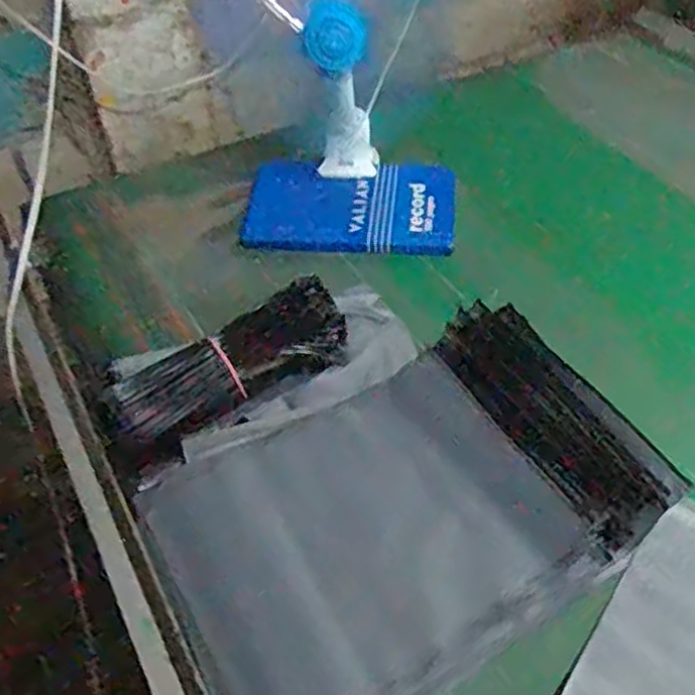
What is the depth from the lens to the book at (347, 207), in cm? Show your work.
Edge pixels: (247, 204), (456, 211)
Physical span parallel to the image plane: about 29.1 cm
Apparent span = sqrt((456 - 247)^2 + (211 - 204)^2) = 209 px
Focal length: about 730 px
Depth = focal length * physical span / apparent span = 730 * 29.1 / 209 = 101.6 cm
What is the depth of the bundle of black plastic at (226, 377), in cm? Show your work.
Edge pixels: (112, 426), (344, 314)
Physical span parallel to the image plane: about 28.3 cm
Apparent span = sqrt((344 - 112)^2 + (426 - 314)^2) = 258 px
Depth = focal length * physical span / apparent span = 730 * 28.3 / 258 = 80.1 cm
